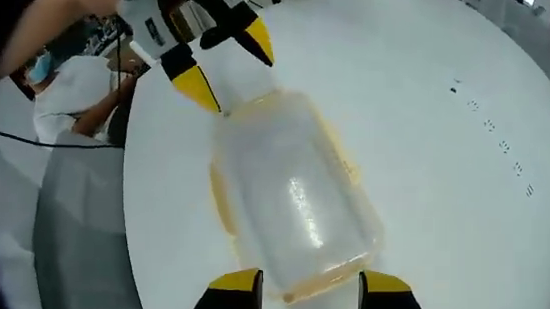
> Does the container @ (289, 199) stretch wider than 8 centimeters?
yes
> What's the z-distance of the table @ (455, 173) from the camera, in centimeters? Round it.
22 centimeters
